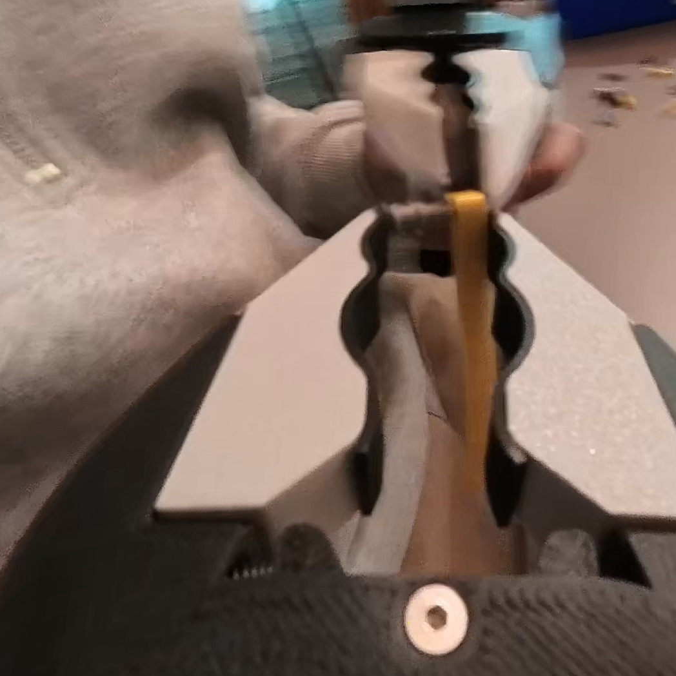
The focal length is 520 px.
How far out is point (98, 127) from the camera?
20.0 centimetres

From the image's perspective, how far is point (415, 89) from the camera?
157mm

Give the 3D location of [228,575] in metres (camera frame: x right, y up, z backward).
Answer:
(-0.010, -0.025, -0.066)

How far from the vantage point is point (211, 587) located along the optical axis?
64mm

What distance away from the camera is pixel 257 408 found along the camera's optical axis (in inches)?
3.25

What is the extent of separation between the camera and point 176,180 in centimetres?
22.3

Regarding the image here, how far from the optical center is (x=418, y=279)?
0.332 metres

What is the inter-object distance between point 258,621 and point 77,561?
0.025 m

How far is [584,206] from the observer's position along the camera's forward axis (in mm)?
311

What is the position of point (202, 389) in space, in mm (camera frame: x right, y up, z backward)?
(-19, -6, -87)

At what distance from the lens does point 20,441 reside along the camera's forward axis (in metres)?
0.143

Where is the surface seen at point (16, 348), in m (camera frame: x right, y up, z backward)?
(-0.067, 0.001, -0.133)

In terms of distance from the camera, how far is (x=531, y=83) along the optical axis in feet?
0.511
